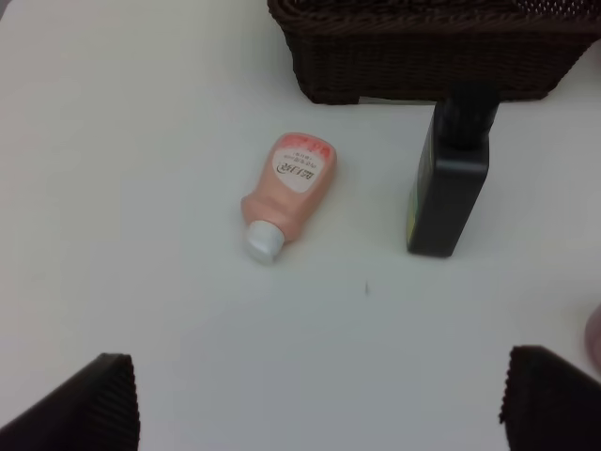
If you widened the canvas to add room next to the pink tube on the side away from the dark green pump bottle @ x=451, y=187, which edge would you extend, left or right?
Answer:
Left.
Moving the pink tube only sideways to close the gap with the dark green pump bottle @ x=451, y=187, does it go right or left?
Answer:
Right.
